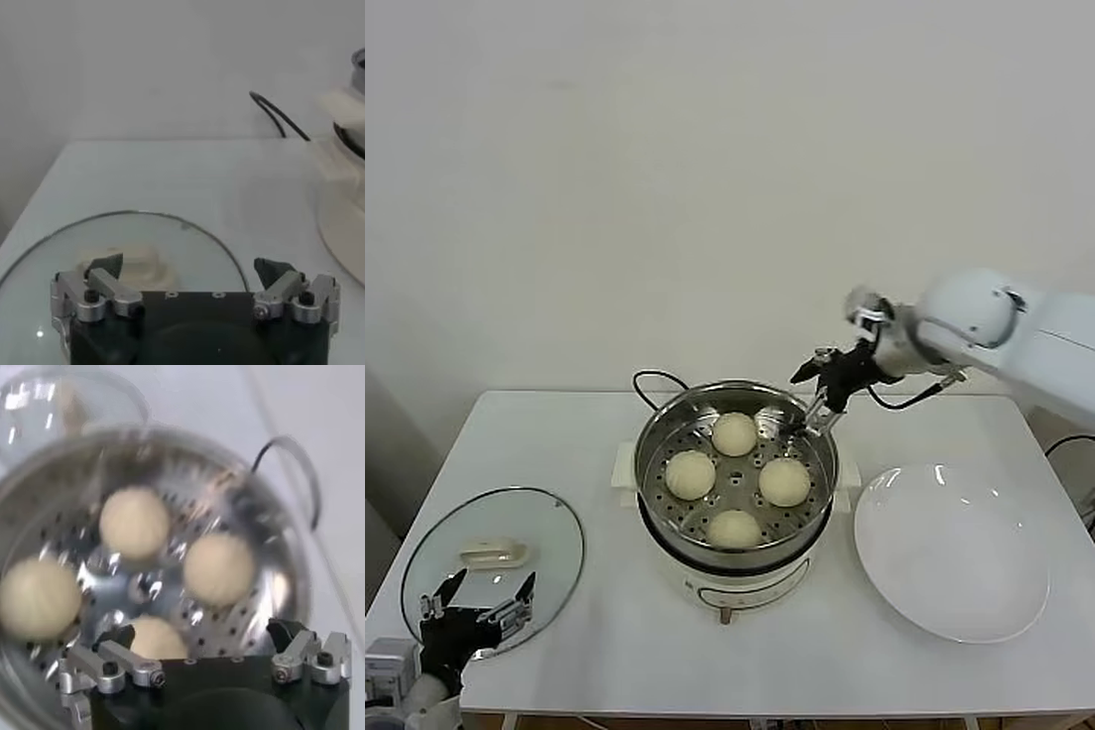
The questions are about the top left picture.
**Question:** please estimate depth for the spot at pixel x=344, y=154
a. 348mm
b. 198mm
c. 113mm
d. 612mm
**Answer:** a. 348mm

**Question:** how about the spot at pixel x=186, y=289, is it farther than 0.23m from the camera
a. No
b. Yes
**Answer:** b. Yes

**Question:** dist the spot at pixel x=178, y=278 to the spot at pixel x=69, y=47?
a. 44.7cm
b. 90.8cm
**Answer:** a. 44.7cm

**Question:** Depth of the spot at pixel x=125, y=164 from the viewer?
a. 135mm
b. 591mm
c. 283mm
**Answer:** b. 591mm

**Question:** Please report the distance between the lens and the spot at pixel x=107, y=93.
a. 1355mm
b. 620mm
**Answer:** b. 620mm

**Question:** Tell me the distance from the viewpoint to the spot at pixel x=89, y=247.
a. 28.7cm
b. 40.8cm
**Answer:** b. 40.8cm

